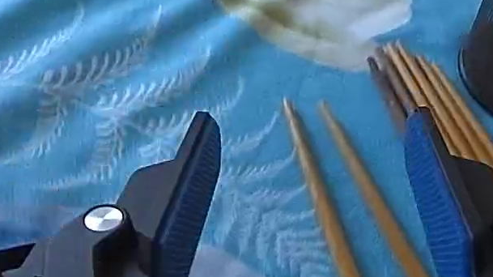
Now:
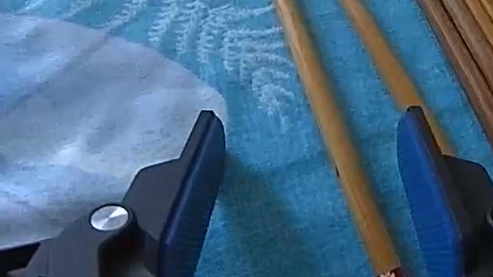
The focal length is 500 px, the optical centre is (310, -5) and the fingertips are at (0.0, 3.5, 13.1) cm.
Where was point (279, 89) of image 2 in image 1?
out of view
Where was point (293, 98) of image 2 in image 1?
out of view
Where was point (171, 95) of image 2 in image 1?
out of view
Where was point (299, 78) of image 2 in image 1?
[336, 268]
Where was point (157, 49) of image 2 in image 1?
[222, 248]
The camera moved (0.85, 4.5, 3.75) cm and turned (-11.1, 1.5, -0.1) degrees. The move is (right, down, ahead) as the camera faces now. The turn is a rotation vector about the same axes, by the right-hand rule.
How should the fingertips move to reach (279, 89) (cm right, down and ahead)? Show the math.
In image 1: out of view, so can't triangulate
Depth ≈ 14.2 cm
Right of the camera = (x − centre x) × depth ÷ focal length = (279 − 310) × 14.2 ÷ 500 = -0.9 cm
Down from the camera = (y − centre y) × depth ÷ focal length = (89 − (-5)) × 14.2 ÷ 500 = 2.7 cm
From the fingertips = (right, down, depth) − fingertips = (-0.9, 2.7, 14.2) − (0.0, 3.5, 13.1) = (-0.9, -0.8, 1.1) cm
Is that point where the fingertips would close? maybe
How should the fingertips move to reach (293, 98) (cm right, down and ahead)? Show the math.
In image 1: out of view, so can't triangulate
Depth ≈ 14.1 cm
Right of the camera = (x − centre x) × depth ÷ focal length = (293 − 310) × 14.1 ÷ 500 = -0.5 cm
Down from the camera = (y − centre y) × depth ÷ focal length = (98 − (-5)) × 14.1 ÷ 500 = 2.9 cm
From the fingertips = (right, down, depth) − fingertips = (-0.5, 2.9, 14.1) − (0.0, 3.5, 13.1) = (-0.5, -0.6, 1.0) cm
Is that point where the fingertips would close? maybe
